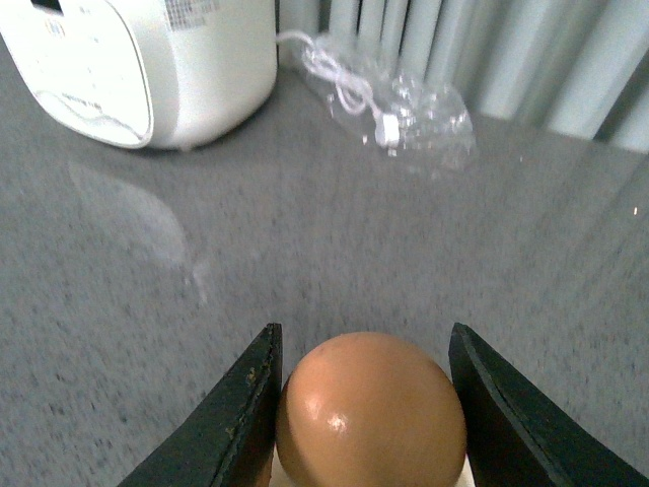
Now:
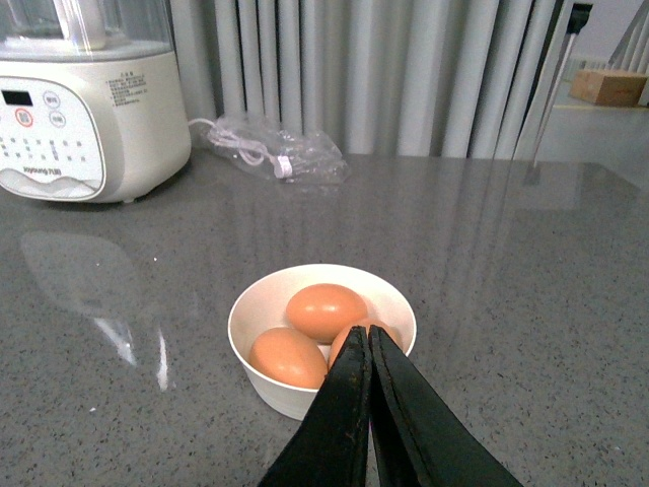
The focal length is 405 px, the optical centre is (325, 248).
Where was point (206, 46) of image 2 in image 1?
out of view
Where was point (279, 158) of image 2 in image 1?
[385, 117]
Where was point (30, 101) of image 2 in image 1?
[61, 10]
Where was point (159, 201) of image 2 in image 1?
[222, 155]
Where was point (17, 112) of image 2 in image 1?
[47, 21]
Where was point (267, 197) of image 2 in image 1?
[356, 175]
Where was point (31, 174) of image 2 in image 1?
[70, 102]
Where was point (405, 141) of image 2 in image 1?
[566, 109]
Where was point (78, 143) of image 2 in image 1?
[121, 77]
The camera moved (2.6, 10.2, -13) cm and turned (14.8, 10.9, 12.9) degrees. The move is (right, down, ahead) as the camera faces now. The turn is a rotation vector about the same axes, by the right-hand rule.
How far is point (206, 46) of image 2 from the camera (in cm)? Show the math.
Same point in image 1: out of view, so can't triangulate
Depth by eye ≈ 63.4 cm
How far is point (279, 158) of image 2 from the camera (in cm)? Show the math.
Same point in image 1: (385, 117)
Lens distortion: small
With the camera's turn undone = (385, 117) rotated by (-14.8, -10.9, -12.9) degrees = (289, 225)
Parallax in y = 225 - 158 = 67 px
Pixels from centre = 225 - 248 = -23 px
Depth = (focal length * move down - pixels from centre * move ahead) / parallax = (405 * 10.2 - (-23) * (-13)) / 67 = (4131 - 299) / 67 = 3832 / 67 = 57.2 cm
